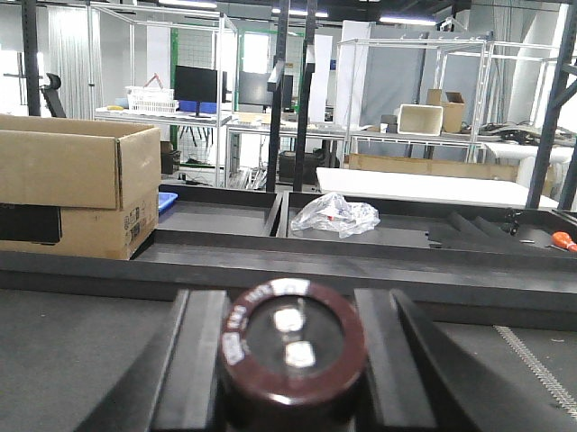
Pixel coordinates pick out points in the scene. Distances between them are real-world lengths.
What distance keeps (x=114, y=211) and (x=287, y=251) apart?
0.427m

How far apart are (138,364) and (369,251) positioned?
1.039 meters

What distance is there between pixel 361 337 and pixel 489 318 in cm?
84.4

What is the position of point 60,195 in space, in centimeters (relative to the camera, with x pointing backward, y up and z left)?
(-82.2, 1.0, 42.0)

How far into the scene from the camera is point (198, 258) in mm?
1038

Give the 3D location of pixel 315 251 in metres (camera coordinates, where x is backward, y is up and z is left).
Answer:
(-1.100, -0.125, -0.062)

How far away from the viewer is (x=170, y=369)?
0.083 metres

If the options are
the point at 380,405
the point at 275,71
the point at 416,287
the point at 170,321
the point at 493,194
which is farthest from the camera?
the point at 493,194

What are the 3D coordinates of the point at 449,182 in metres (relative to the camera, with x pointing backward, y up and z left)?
(-2.378, 0.100, -0.839)

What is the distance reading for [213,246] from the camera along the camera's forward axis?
43.57 inches

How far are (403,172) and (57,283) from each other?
10.107 feet

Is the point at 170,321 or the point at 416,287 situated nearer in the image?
the point at 170,321

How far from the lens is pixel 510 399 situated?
0.236 ft

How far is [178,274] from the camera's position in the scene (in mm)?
821

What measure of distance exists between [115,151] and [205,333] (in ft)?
2.577

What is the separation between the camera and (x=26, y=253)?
0.818m

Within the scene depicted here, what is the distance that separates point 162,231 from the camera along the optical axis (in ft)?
3.631

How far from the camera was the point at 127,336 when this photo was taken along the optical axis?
724 millimetres

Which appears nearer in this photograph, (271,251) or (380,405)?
(380,405)

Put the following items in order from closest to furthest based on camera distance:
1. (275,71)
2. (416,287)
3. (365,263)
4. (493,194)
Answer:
1. (416,287)
2. (365,263)
3. (275,71)
4. (493,194)

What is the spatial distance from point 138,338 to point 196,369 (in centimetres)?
70.0

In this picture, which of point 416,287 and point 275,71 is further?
point 275,71

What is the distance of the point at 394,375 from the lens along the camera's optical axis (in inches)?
3.25
